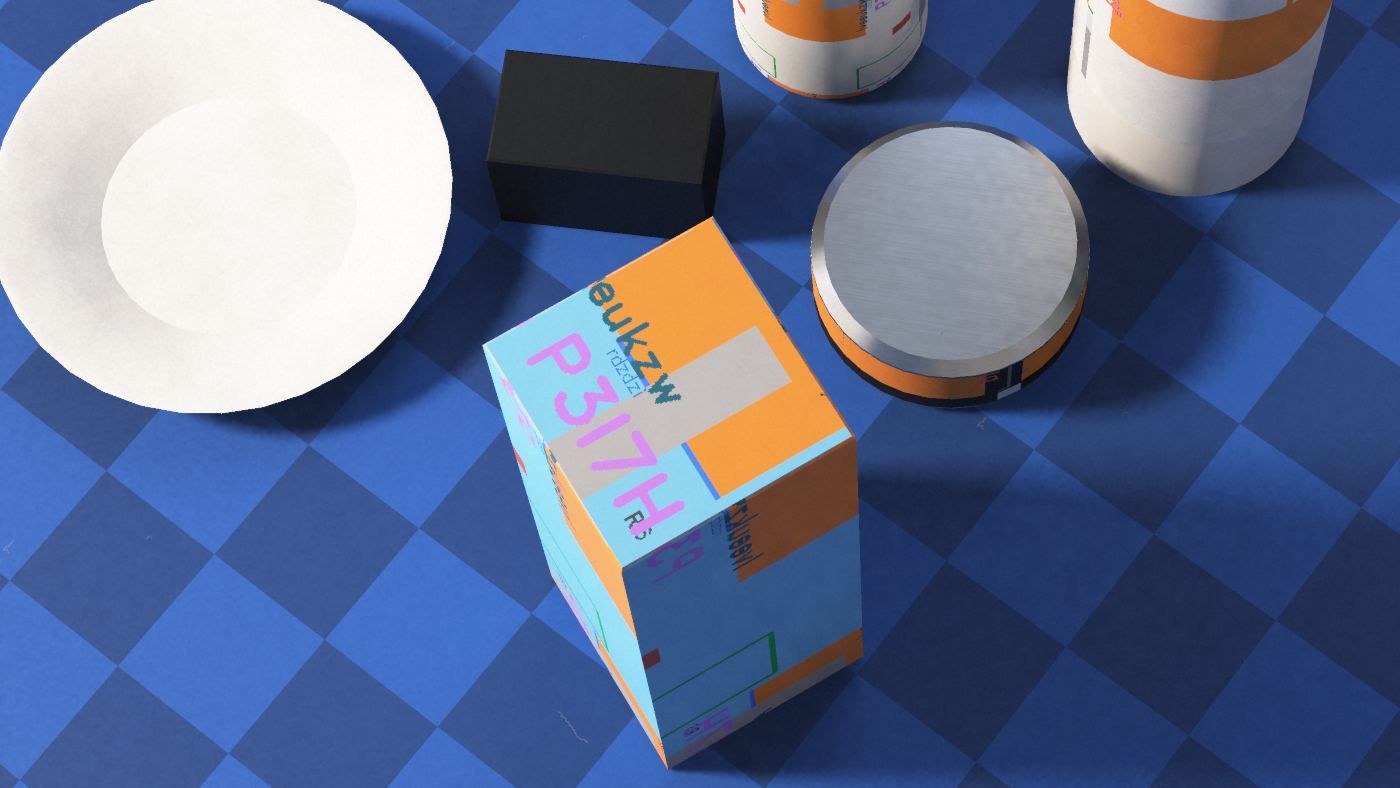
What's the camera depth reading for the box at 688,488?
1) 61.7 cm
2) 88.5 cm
2)
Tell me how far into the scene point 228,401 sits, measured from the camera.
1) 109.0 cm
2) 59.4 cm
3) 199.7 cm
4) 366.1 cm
1)
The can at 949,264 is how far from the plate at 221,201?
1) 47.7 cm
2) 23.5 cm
2)
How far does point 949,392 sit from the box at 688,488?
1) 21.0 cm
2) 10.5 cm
1)
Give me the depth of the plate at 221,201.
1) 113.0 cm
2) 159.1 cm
1)
